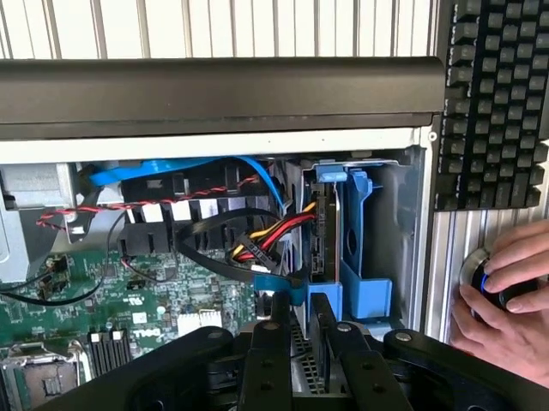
What's the distance to point x=125, y=201 from the camera position in cm? Just the number. 23.9
Which one's nearer, point x=42, y=298 or the blue ribbon near x=171, y=168? blue ribbon near x=171, y=168
Compare the depth of the disk near x=324, y=231 and the keyboard near x=498, y=94. Which is farther? keyboard
camera to point x=56, y=339 distance pls
Measure in cm. Just the number. 34.3
